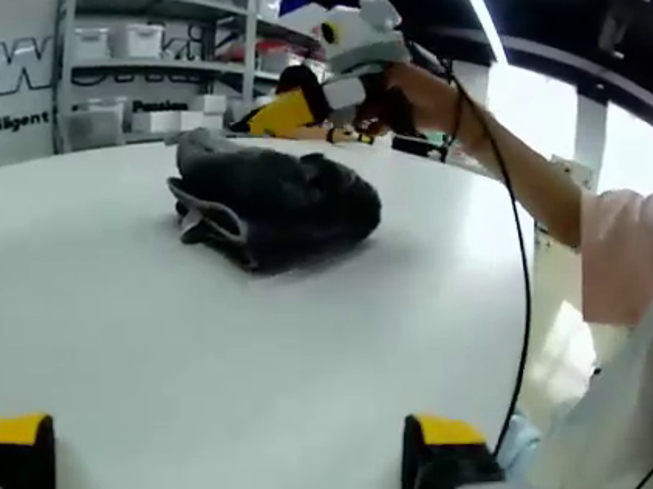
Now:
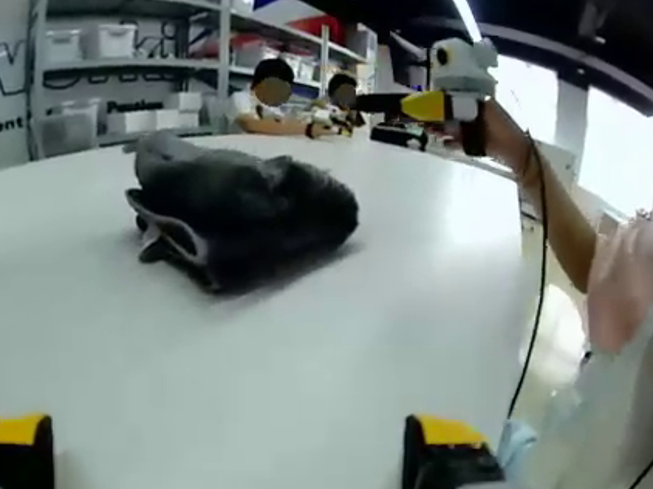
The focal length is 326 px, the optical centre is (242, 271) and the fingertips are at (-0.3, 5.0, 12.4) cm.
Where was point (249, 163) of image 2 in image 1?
[288, 157]
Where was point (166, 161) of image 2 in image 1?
[208, 153]
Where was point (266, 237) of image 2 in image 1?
[300, 226]
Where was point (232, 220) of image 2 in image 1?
[273, 207]
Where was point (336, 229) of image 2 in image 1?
[360, 225]
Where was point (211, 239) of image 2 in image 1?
[252, 222]
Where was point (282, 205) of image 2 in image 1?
[315, 196]
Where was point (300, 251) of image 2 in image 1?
[328, 242]
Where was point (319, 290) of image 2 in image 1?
[344, 282]
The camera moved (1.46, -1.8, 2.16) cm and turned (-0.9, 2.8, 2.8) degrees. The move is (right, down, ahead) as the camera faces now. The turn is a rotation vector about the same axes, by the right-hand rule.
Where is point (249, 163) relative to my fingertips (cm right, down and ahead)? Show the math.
Same point in image 1: (288, 157)
Lens distortion: too large to triangulate
Estimated depth ≈ 21.4 cm
Right of the camera ≈ 0.5 cm
Down from the camera ≈ -7.3 cm
Offset = (right, down, depth) - fingertips = (0.5, -7.3, 21.4) - (-0.3, 5.0, 12.4) = (0.8, -12.3, 9.0) cm
Between the fingers? no
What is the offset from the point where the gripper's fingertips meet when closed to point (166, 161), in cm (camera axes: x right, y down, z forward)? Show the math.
Same point in image 1: (208, 153)
Lens distortion: too large to triangulate
Estimated depth ≈ 26.6 cm
Right of the camera ≈ -6.6 cm
Down from the camera ≈ -9.5 cm
Offset = (right, down, depth) - fingertips = (-6.6, -9.5, 26.6) - (-0.3, 5.0, 12.4) = (-6.3, -14.5, 14.2) cm
Between the fingers? no
